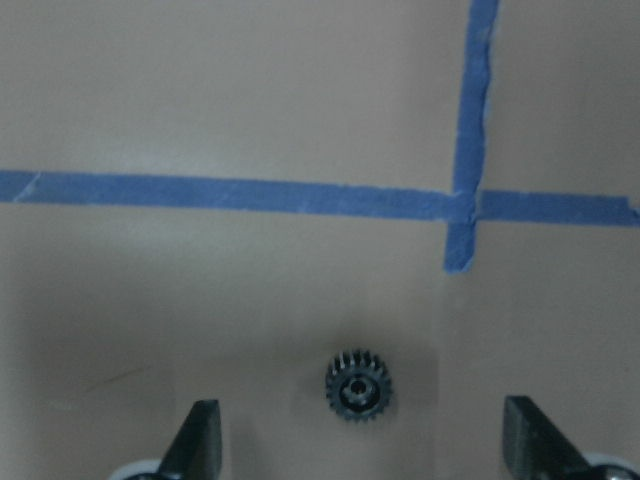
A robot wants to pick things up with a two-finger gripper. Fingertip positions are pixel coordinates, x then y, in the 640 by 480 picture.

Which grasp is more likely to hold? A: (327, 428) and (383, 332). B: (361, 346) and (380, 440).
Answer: A

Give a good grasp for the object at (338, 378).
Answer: [[324, 446], [394, 317]]

